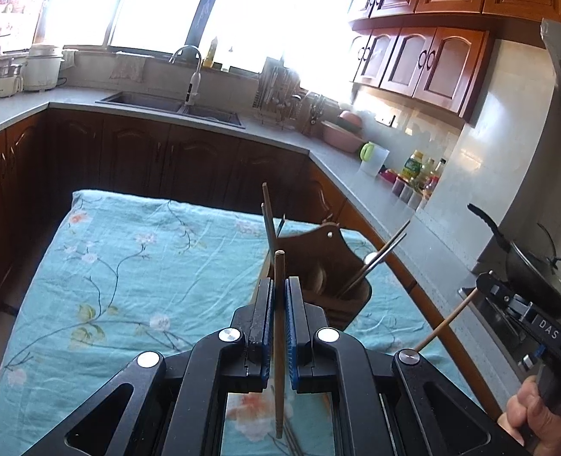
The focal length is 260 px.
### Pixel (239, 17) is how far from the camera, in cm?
approx. 139.7 centimetres

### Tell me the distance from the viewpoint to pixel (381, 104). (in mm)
approx. 1620 millimetres

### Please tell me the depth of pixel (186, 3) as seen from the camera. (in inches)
approx. 48.9 inches

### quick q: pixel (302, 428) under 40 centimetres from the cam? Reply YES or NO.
YES

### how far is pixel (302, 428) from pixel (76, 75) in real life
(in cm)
approx. 206.1 centimetres

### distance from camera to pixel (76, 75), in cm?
approx. 113.1 centimetres

